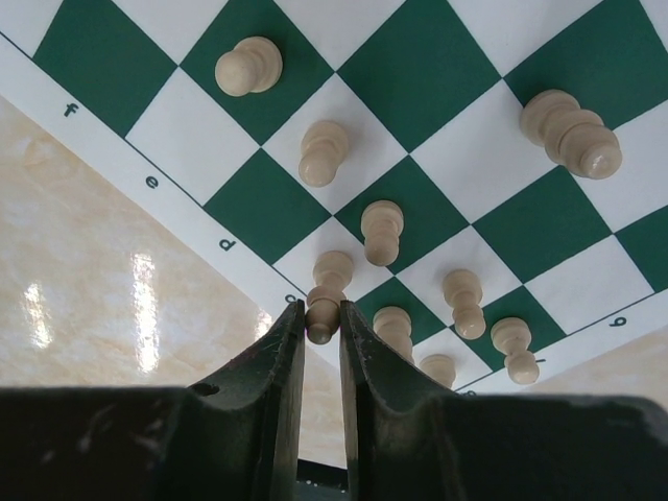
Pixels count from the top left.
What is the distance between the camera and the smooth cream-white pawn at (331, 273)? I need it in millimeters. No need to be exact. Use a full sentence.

The z-distance from the camera to the smooth cream-white pawn at (331, 273) is 162 mm.

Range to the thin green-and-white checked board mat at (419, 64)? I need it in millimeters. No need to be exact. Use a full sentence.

From the viewpoint of this photo, the thin green-and-white checked board mat at (419, 64) is 127 mm away.

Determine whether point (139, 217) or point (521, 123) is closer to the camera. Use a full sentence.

Of point (139, 217) and point (521, 123), the one in front from the camera's view is point (521, 123).

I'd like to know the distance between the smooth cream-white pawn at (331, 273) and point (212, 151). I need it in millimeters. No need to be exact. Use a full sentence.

The distance from the smooth cream-white pawn at (331, 273) to point (212, 151) is 64 mm.

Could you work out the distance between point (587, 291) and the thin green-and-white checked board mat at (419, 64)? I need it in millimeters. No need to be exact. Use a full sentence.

The thin green-and-white checked board mat at (419, 64) lies at a distance from point (587, 291) of about 115 mm.

